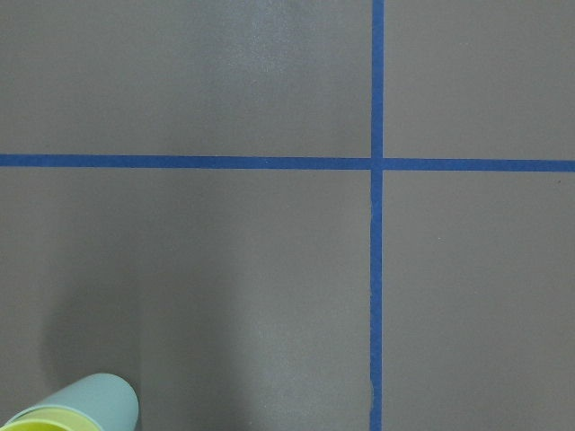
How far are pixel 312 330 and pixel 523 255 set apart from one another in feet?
0.634

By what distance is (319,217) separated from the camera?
13.67 inches

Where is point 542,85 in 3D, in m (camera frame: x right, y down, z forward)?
(0.221, -0.111, 0.358)

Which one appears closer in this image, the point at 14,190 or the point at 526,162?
the point at 14,190

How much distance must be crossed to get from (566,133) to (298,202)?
24.1cm

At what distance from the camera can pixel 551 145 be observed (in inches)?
14.10

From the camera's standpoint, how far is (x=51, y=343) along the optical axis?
33.3 cm

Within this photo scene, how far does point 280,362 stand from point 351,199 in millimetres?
148

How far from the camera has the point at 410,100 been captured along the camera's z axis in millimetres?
352

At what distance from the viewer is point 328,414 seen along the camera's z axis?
34.7cm

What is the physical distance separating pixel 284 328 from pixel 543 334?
22.4 centimetres

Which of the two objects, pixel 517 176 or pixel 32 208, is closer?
pixel 32 208

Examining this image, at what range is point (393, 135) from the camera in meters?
0.351

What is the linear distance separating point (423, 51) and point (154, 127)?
0.235 meters

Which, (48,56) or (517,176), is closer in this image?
(48,56)

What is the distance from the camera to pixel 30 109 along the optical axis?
0.334m

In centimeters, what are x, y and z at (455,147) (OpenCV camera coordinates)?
(14.3, -5.7, 35.4)

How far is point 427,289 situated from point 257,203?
0.161 m

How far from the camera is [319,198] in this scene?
347 mm

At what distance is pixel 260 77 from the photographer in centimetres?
34.5

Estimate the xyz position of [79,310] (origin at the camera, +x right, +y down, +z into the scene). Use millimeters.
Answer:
(-168, 78, 335)
